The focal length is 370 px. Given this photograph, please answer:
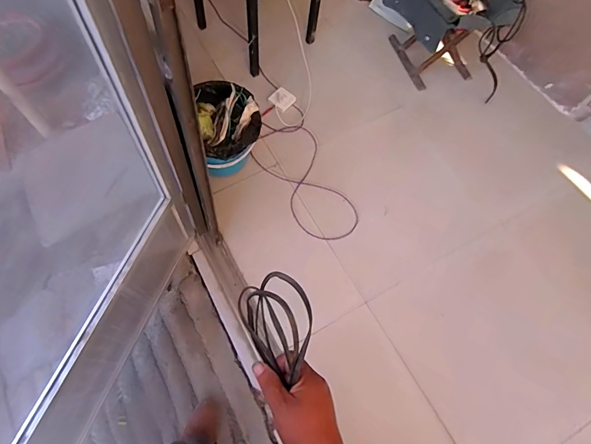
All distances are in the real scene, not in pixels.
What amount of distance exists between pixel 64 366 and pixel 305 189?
92.7cm

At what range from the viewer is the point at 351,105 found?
1523 mm

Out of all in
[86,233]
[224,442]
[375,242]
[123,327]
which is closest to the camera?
[123,327]

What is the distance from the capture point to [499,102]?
159.5cm

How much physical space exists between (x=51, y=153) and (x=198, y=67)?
790 mm

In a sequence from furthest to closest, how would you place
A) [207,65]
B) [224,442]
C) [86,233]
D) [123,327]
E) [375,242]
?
[207,65], [86,233], [375,242], [224,442], [123,327]

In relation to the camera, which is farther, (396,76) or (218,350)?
(396,76)

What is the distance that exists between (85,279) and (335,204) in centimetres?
101.3

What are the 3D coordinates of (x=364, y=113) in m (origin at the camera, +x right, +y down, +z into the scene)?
(0.278, -0.448, 1.517)

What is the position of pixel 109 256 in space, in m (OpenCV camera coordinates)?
(-0.723, 0.130, 1.389)

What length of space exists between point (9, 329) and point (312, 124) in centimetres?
147.0

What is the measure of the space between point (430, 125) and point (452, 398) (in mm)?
1292

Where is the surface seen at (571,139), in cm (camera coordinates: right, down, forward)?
(110.8, -34.1, 157.4)

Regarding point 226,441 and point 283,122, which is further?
point 283,122

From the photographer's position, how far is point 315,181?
142.2 cm

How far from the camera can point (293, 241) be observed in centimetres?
133.8

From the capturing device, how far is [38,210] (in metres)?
1.52

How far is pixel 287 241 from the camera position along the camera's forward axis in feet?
4.38

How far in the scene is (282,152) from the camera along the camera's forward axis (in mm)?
1441

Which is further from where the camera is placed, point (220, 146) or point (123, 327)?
point (220, 146)

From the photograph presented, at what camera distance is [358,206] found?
1.39m

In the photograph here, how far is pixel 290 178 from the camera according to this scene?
1.40 metres

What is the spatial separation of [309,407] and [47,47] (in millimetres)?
1874
